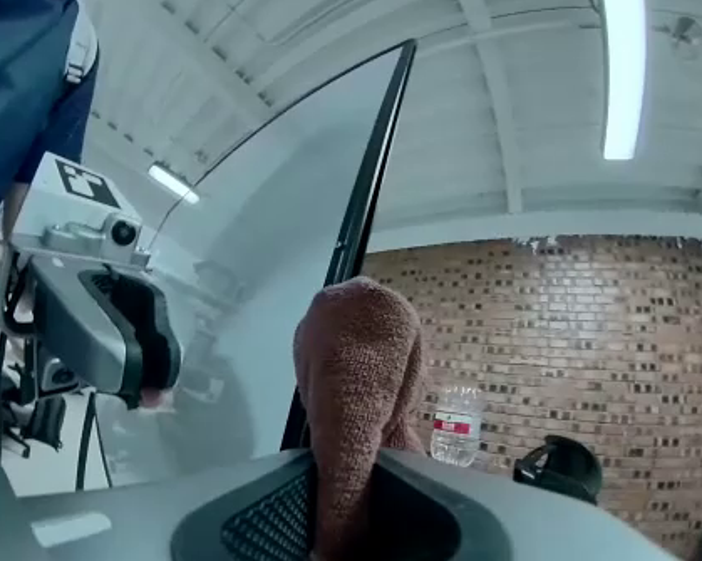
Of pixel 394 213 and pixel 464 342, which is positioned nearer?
pixel 464 342

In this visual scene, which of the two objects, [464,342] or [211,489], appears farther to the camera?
[464,342]

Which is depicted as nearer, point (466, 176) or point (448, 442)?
point (448, 442)

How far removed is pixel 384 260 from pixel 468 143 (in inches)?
44.48

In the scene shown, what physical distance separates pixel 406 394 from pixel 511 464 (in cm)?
154.8

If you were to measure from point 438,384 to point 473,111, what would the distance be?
1745 millimetres

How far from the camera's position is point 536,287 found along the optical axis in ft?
4.865

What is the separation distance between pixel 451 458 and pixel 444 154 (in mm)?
1946

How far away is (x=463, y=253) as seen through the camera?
189.7 centimetres

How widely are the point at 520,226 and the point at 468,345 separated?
1.010 meters

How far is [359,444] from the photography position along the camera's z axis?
3.26 inches

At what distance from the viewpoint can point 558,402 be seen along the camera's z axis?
1.072m

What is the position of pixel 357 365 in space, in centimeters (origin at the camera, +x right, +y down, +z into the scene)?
(0.3, 3.2, 9.3)

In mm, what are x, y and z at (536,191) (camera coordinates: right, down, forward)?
(1384, -716, 1687)

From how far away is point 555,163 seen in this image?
1.446m

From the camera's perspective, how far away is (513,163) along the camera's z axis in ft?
5.011

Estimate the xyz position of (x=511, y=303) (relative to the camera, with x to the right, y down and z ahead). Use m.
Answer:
(1.053, 0.123, 1.517)

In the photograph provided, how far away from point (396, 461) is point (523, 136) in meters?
1.981

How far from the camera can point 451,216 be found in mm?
2127

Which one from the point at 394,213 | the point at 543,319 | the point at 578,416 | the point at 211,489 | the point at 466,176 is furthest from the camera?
the point at 394,213

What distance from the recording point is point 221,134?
83.01 inches

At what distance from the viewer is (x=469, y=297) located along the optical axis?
1693 millimetres

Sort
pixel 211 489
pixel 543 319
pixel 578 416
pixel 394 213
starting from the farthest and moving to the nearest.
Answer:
1. pixel 394 213
2. pixel 543 319
3. pixel 578 416
4. pixel 211 489
